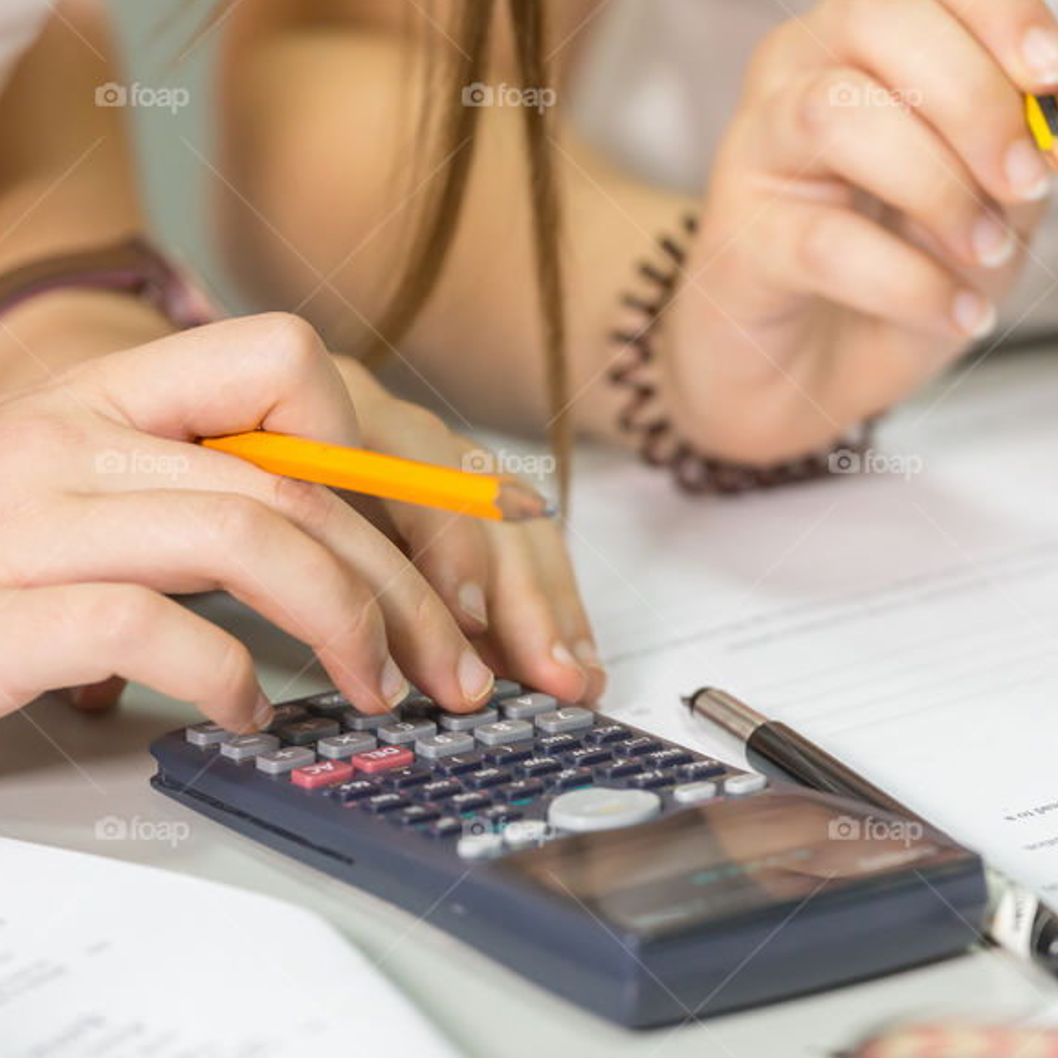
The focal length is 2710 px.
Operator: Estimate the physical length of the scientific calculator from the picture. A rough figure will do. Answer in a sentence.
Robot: It's about 15 centimetres long.
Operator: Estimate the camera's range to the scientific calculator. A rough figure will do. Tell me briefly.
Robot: Approximately 48 centimetres.
